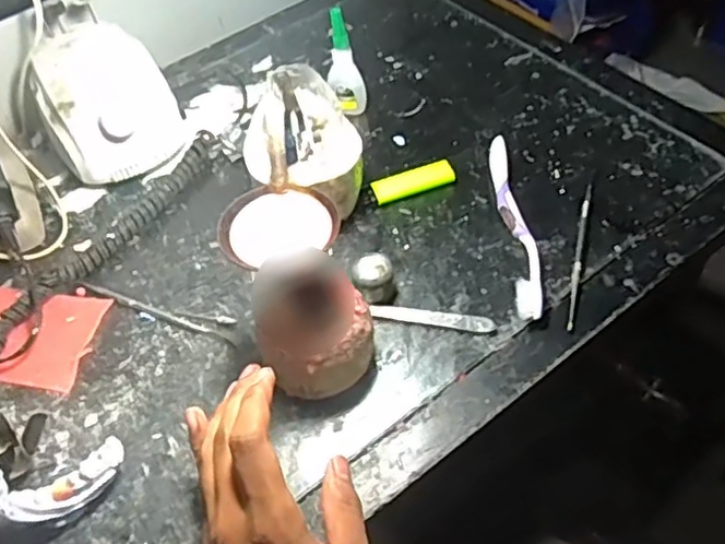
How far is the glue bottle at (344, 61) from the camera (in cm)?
59.6
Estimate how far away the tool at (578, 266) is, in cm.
51.2
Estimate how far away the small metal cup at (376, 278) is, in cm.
49.2
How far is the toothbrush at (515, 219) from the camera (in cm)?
52.6
